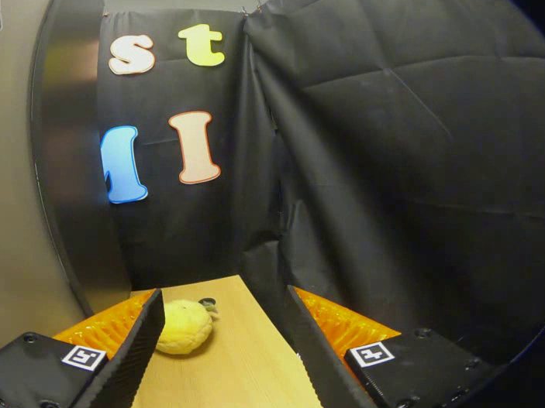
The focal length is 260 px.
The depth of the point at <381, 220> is 63 cm.
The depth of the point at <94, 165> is 41 cm.
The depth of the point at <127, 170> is 72 cm.
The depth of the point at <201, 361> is 44 cm.
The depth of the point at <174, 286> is 79 cm.
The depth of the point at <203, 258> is 94 cm.
